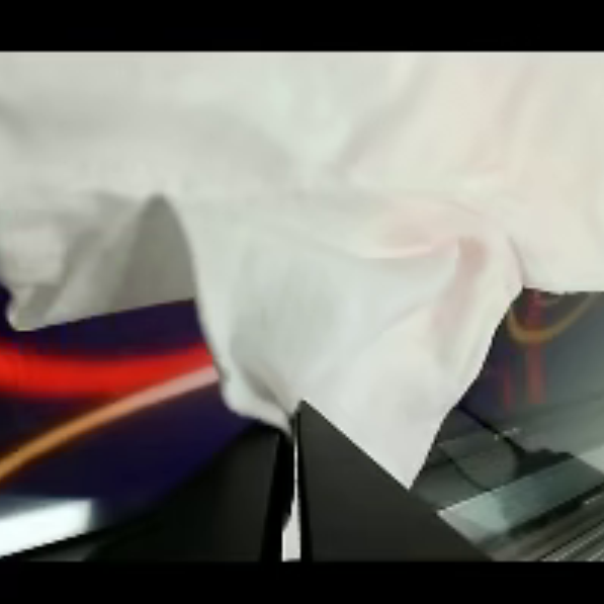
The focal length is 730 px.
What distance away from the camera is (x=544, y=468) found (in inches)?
17.47

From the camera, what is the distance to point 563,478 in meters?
0.473

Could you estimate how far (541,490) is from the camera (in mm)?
456

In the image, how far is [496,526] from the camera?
0.429 m

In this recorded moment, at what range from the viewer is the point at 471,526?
40.1 cm
